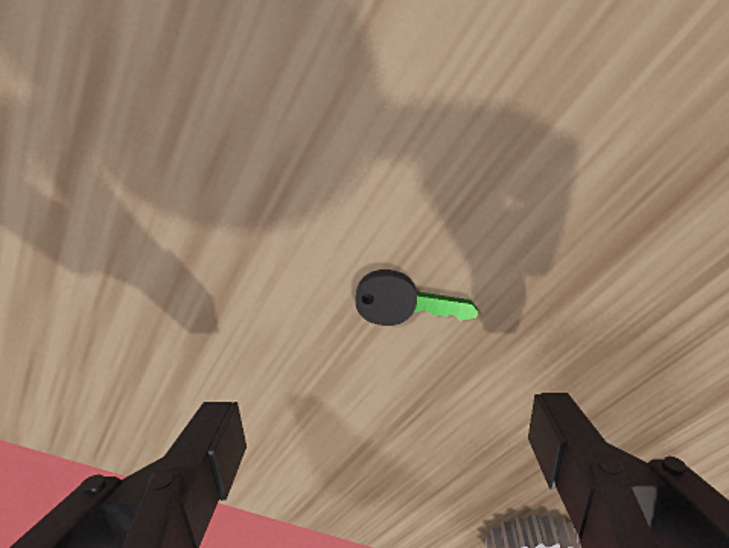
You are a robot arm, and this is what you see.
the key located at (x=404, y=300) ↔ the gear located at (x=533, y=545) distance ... 156 mm
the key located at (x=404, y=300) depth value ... 133 mm
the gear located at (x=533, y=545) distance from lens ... 196 mm
